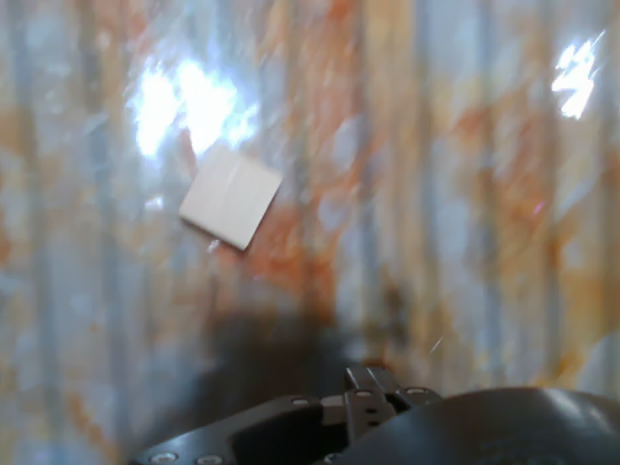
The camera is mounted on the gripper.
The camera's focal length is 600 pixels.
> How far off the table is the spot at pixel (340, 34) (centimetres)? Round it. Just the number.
0
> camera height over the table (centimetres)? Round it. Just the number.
42
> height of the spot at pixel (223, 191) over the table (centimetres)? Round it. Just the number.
5
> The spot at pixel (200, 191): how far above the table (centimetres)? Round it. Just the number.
5
